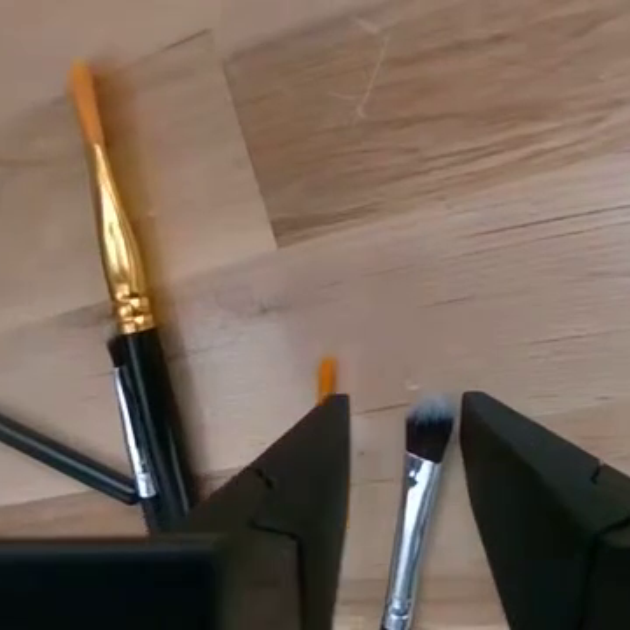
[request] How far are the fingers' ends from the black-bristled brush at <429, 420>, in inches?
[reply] 0.2
